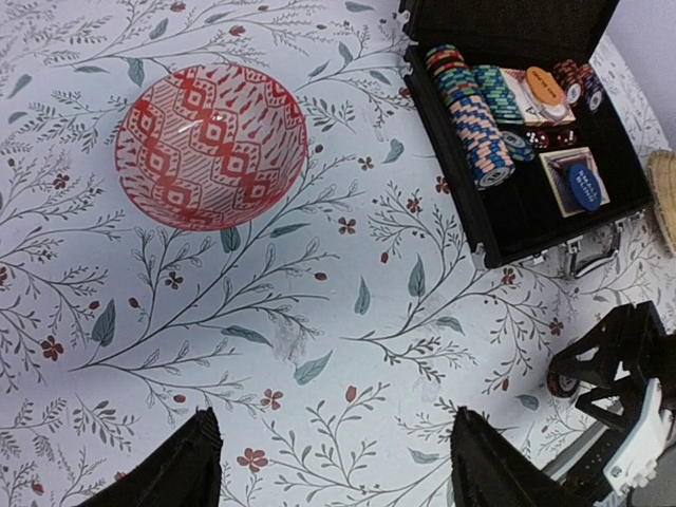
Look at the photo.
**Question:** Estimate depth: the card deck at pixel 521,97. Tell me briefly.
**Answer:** Close to 305 millimeters.

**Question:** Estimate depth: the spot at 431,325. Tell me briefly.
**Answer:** Close to 259 millimeters.

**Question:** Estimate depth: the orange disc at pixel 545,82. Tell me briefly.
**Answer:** Close to 303 millimeters.

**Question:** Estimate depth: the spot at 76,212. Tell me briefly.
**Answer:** Close to 221 millimeters.

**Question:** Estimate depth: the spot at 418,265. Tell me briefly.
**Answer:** Close to 267 millimeters.

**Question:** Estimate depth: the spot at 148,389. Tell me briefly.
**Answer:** Close to 207 millimeters.

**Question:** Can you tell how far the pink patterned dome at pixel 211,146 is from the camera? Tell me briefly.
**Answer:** Close to 243 millimeters.

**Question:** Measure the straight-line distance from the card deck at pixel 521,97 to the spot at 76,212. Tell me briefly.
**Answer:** Roughly 407 millimeters.

